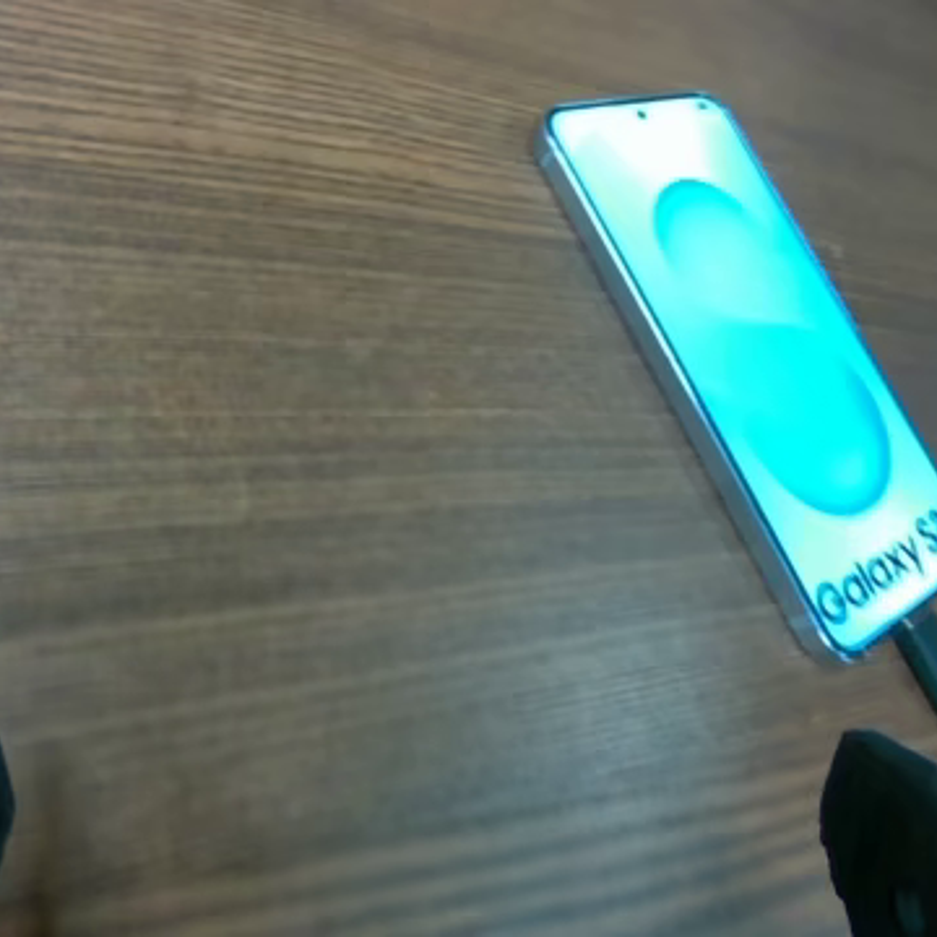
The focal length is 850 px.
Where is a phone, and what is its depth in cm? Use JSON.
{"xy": [860, 537], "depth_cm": 19.5}
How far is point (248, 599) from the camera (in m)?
0.14
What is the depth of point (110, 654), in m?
0.12
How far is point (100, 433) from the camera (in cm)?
13.4
